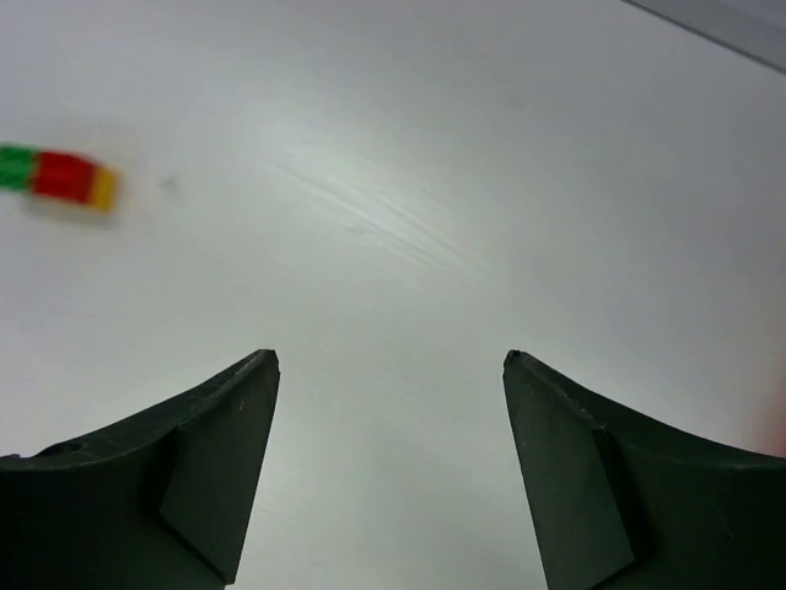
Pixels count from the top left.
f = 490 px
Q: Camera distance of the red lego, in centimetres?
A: 31.4 cm.
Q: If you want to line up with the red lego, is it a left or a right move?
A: Left.
